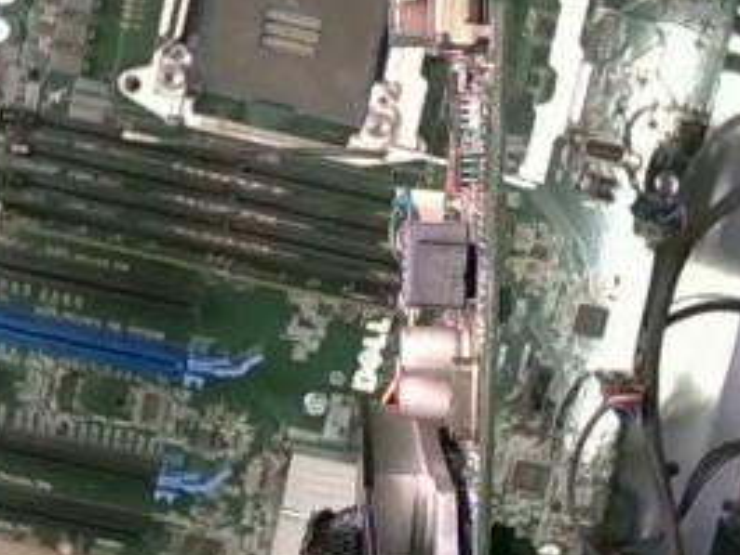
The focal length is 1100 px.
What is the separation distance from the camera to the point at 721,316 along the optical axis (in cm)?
39.4

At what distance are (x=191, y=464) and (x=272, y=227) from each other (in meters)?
0.087

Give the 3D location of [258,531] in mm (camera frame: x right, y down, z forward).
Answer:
(-39, 88, 386)

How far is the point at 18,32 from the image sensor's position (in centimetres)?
35.5

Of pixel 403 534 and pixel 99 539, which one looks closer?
pixel 403 534

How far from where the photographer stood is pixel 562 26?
317 mm

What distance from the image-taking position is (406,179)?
1.202 feet

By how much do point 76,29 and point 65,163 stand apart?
0.144 ft

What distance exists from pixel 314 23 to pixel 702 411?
0.644 ft

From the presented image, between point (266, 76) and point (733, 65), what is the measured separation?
15.9 centimetres

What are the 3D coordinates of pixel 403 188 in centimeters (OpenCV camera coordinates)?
(1.1, -3.0, 36.7)

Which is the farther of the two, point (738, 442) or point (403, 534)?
point (738, 442)

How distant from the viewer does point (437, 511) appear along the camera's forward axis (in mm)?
138

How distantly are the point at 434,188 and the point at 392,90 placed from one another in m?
0.036

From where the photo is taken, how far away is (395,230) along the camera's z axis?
1.199 ft

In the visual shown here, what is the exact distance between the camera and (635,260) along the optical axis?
14.78 inches

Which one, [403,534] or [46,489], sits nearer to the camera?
[403,534]

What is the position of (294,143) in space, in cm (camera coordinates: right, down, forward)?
(-2.5, -4.5, 36.3)

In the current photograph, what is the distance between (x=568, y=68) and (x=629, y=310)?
0.333ft

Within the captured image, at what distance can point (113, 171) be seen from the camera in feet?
1.187

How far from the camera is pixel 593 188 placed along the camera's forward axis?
36.8 cm
